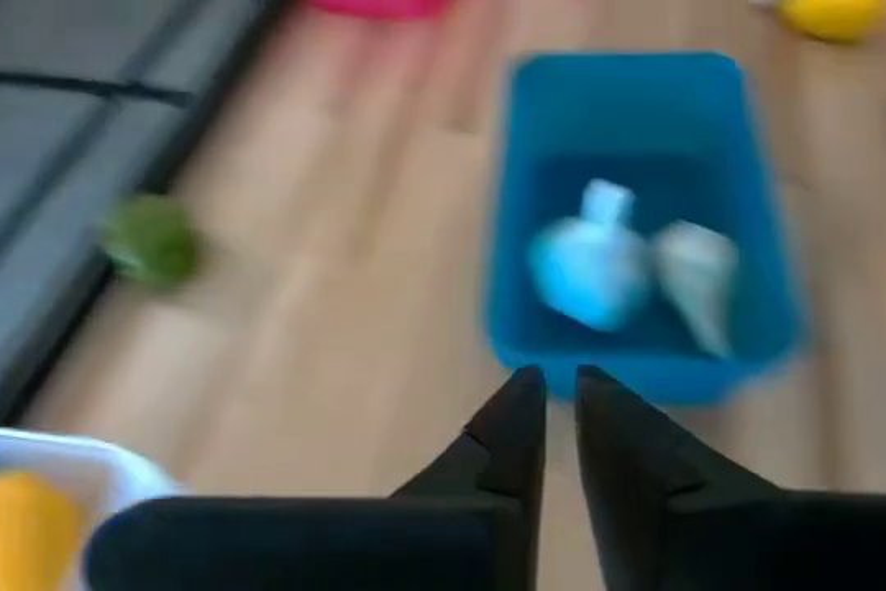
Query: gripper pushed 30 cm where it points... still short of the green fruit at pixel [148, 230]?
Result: nope
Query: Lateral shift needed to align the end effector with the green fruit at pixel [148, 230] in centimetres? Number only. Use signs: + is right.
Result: -20.9
